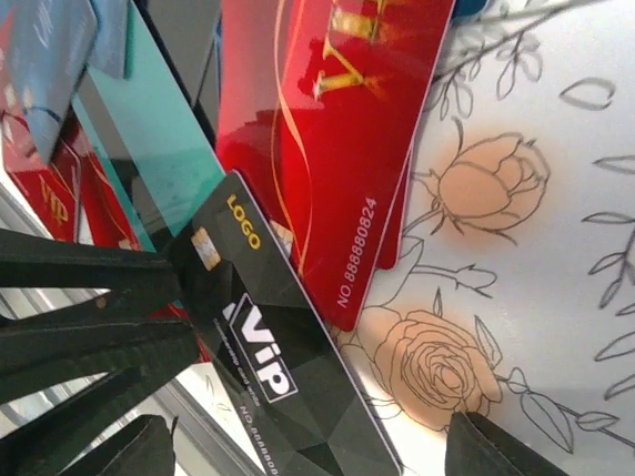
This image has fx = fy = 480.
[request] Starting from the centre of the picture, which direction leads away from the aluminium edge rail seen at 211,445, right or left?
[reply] right
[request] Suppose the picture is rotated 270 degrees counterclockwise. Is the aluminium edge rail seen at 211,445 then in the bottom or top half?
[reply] top
